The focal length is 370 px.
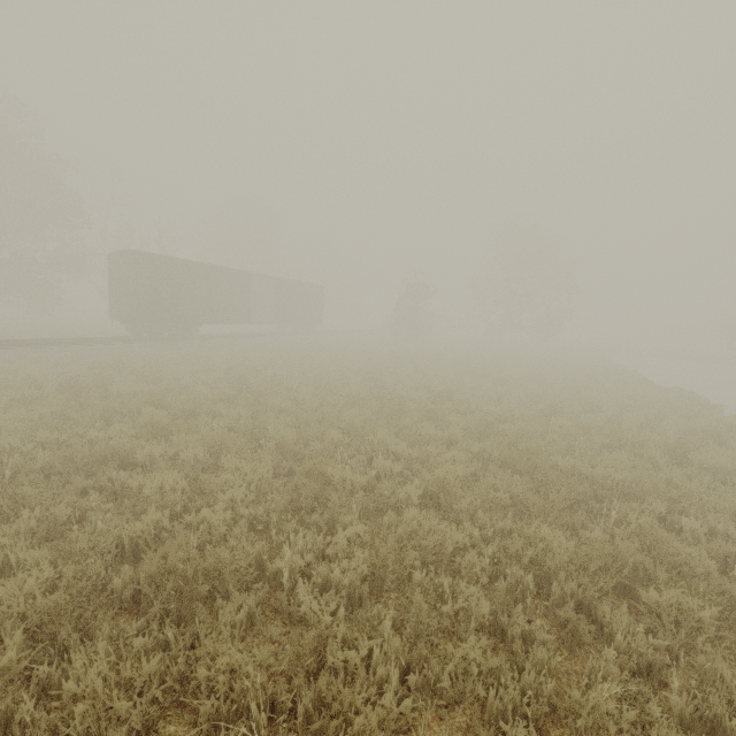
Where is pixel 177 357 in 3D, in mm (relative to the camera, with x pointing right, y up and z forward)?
(-9366, 538, 18109)

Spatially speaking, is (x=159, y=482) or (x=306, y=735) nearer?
(x=306, y=735)

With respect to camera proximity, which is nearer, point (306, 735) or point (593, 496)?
point (306, 735)

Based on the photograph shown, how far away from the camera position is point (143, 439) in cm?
747

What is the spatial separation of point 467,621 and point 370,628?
0.95m

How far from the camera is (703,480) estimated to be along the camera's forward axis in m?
6.87

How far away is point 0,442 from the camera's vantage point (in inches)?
242

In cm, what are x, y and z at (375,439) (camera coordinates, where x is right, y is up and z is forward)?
(15, -146, 746)

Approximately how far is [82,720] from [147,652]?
0.83 meters

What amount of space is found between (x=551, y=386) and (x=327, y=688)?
16.3m

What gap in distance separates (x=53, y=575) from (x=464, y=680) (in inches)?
160

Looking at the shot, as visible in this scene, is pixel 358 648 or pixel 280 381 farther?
pixel 280 381

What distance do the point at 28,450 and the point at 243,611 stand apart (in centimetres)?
584

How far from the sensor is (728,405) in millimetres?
17641

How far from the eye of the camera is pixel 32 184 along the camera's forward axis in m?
26.5

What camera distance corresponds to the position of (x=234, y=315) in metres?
25.5

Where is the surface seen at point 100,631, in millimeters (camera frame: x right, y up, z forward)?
(-2324, -2294, 3199)

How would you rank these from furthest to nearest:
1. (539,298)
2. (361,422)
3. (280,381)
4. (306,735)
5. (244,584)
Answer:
1. (539,298)
2. (280,381)
3. (361,422)
4. (244,584)
5. (306,735)

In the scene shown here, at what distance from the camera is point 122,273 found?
2045 cm

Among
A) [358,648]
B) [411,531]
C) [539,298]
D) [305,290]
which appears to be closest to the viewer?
[358,648]

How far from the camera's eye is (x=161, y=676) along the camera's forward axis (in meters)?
2.79

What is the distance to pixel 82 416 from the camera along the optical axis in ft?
28.3
